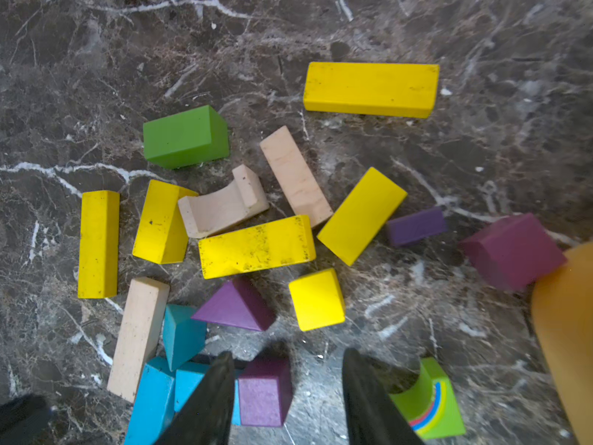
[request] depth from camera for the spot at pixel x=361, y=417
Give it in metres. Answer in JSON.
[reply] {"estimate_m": 0.074}
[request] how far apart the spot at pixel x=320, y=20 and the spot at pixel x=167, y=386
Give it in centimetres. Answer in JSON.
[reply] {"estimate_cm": 30.1}
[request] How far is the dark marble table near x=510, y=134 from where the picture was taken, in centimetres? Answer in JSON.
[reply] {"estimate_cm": 17.3}
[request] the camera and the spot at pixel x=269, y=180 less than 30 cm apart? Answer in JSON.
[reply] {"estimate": true}
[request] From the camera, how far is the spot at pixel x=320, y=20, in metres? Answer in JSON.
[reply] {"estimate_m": 0.207}
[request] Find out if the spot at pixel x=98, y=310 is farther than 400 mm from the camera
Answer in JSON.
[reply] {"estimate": false}
